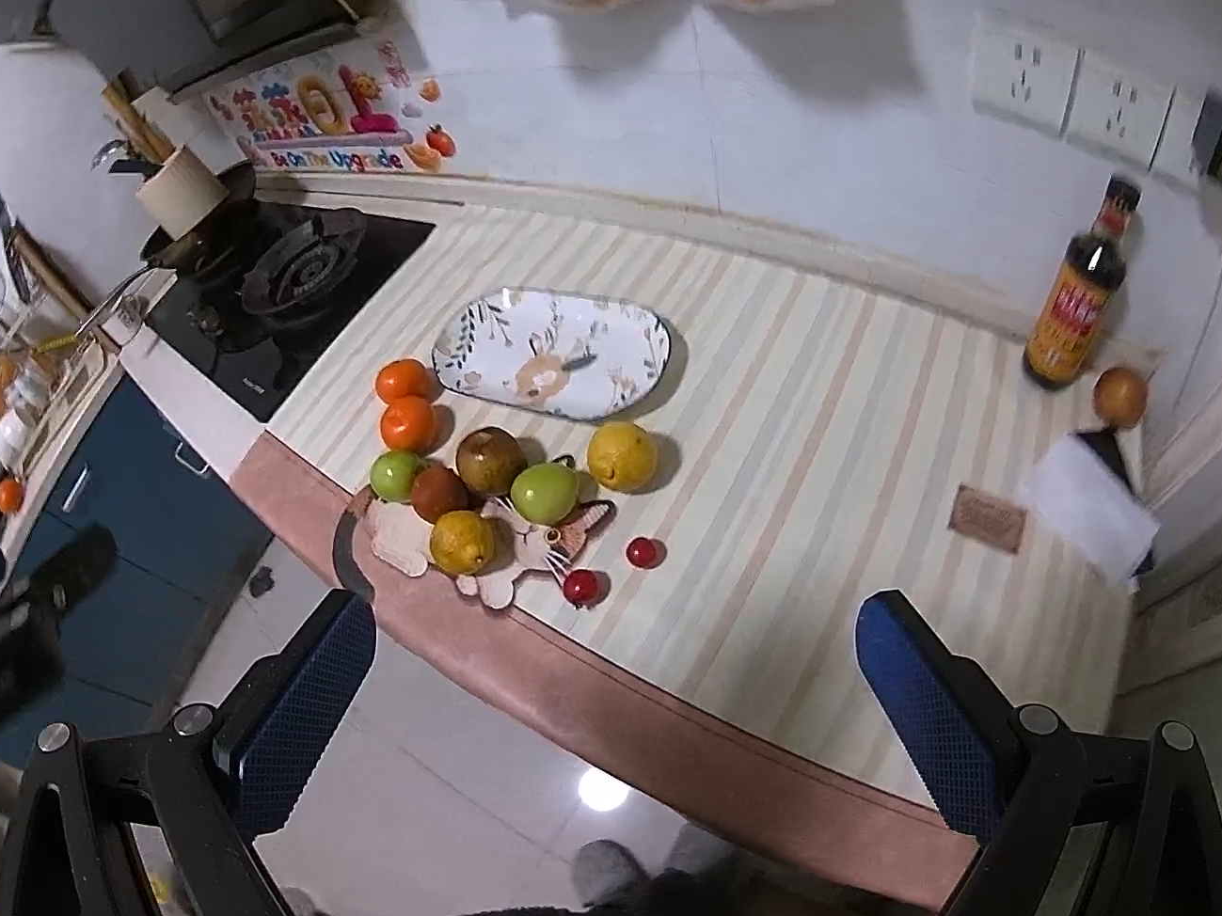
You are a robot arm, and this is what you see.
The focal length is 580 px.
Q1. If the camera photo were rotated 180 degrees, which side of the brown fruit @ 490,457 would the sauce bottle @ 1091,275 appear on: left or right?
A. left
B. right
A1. A. left

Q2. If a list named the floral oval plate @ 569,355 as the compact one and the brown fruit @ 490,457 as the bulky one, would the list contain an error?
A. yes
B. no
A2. A. yes

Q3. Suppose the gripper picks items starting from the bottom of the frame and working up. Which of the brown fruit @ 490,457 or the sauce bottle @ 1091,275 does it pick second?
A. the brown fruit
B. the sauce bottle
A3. B. the sauce bottle

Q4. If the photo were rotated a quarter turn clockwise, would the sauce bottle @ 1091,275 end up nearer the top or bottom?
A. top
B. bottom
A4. B. bottom

